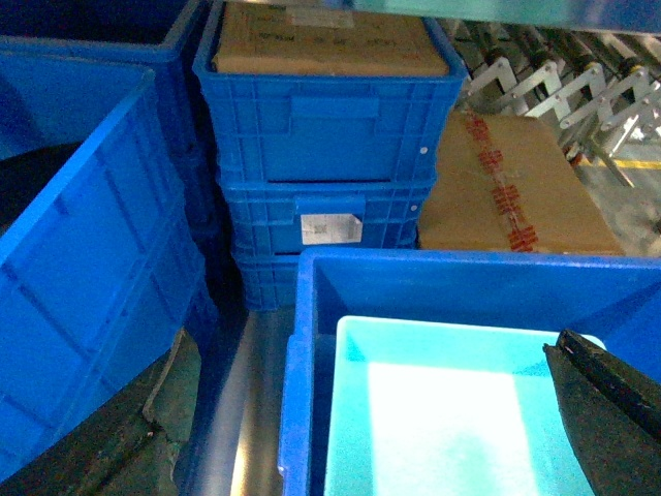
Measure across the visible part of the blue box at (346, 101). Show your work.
Actual span ≈ 29.7 cm
Edge pixels: (202, 90), (449, 109)
Apparent span = √((449 − 202)² + (109 − 90)²) = 248 px
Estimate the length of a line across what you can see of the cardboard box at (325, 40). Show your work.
Actual span ≈ 27.4 cm
Edge pixels: (221, 37), (432, 45)
Apparent span = √((432 − 221)² + (45 − 37)²) = 211 px
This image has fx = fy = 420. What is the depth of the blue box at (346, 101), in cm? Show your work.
Depth = focal length × actual span / apparent span = 420 × 29.7 / 248 = 50.3 cm
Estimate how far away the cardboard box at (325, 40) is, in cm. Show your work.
Depth = focal length × actual span / apparent span = 420 × 27.4 / 211 = 54.5 cm
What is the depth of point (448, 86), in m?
0.504
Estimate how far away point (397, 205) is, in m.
0.629
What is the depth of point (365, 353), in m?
0.549
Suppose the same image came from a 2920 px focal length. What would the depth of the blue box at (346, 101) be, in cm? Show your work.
Depth = focal length × actual span / apparent span = 2920 × 29.7 / 248 = 349.7 cm
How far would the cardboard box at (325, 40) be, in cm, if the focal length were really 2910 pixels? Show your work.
Depth = focal length × actual span / apparent span = 2910 × 27.4 / 211 = 377.9 cm
